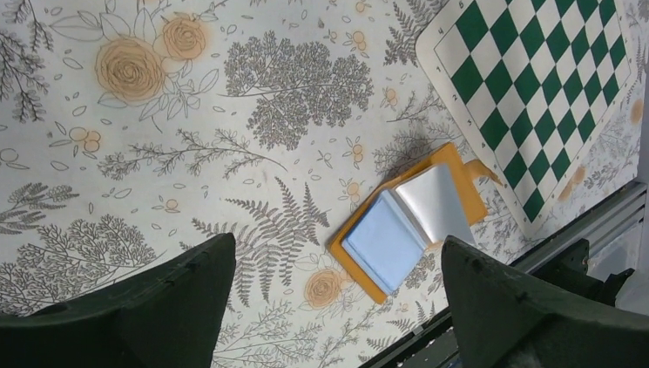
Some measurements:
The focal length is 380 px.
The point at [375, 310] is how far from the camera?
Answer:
The depth is 393 mm.
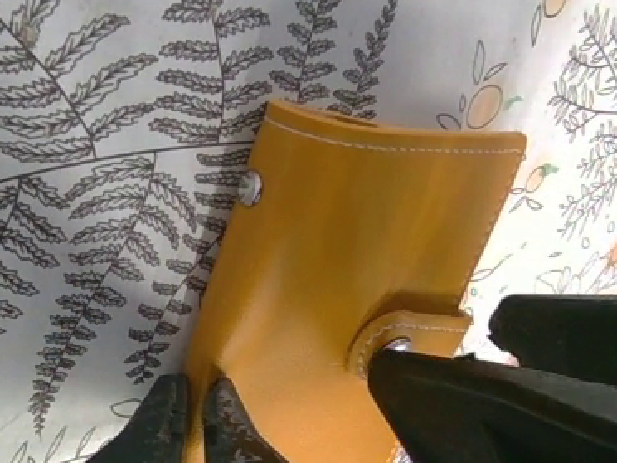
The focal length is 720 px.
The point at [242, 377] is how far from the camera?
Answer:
The depth is 145 mm.
